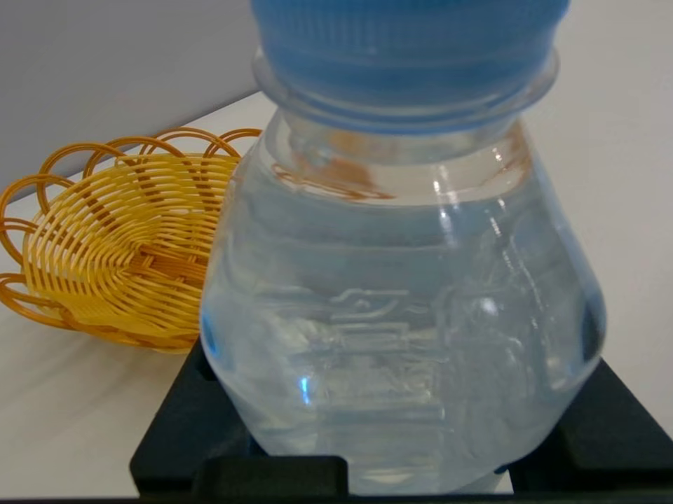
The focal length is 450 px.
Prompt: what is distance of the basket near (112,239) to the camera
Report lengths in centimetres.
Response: 23.8 cm

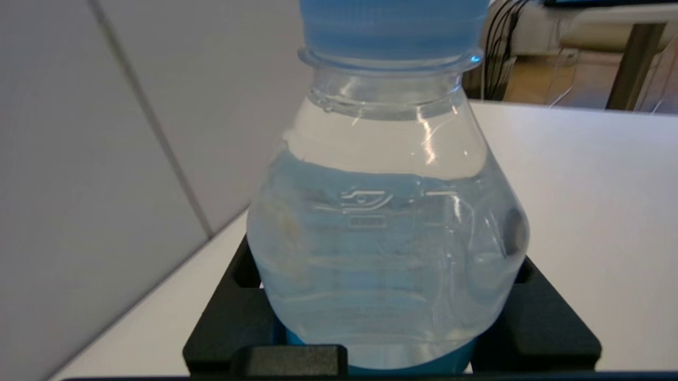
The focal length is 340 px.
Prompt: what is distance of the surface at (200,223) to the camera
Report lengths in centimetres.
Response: 34.1 cm

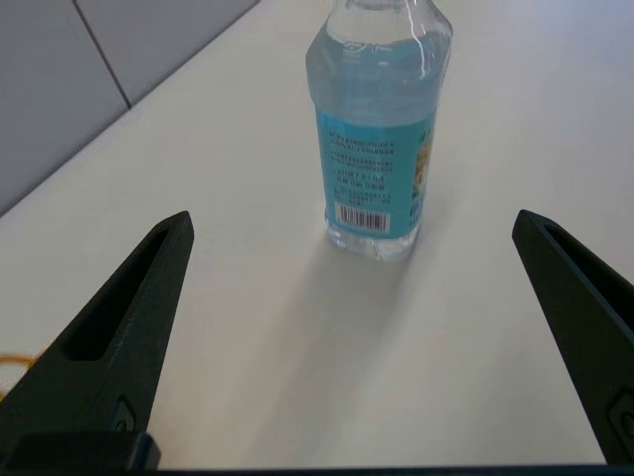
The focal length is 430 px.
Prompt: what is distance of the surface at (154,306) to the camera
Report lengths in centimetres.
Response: 9.1 cm

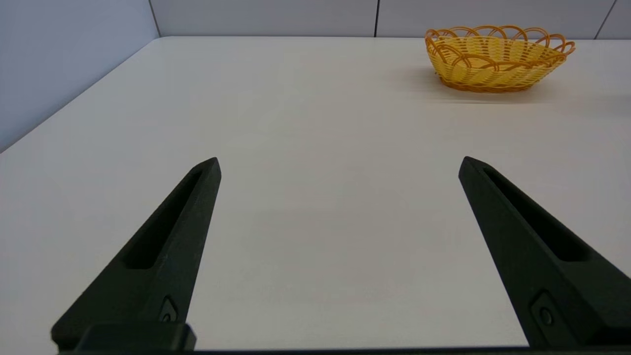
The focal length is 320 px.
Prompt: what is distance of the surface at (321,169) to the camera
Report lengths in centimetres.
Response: 28.8 cm

